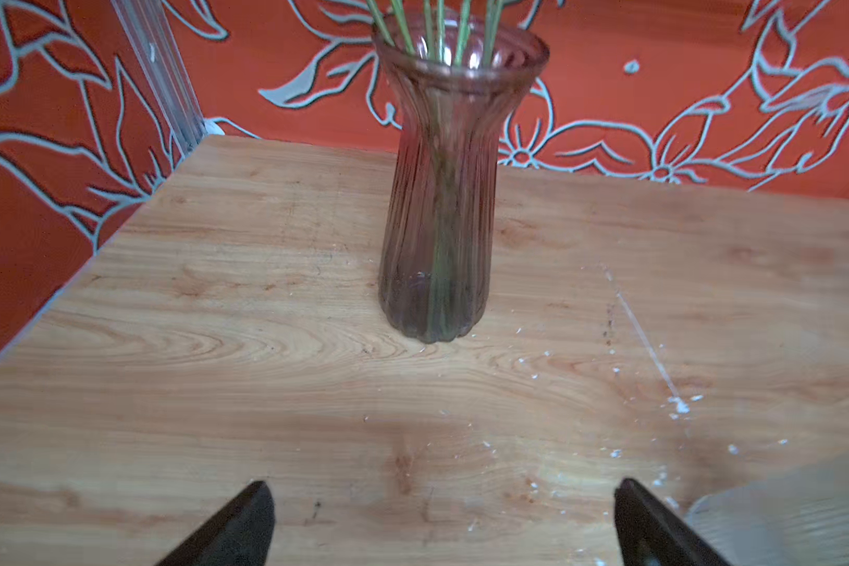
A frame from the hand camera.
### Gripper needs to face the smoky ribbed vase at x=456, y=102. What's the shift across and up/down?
Right by 0.4 inches, then up by 3.6 inches.

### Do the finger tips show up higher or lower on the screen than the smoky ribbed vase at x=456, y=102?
Lower.

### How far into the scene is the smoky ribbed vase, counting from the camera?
6.9 inches.

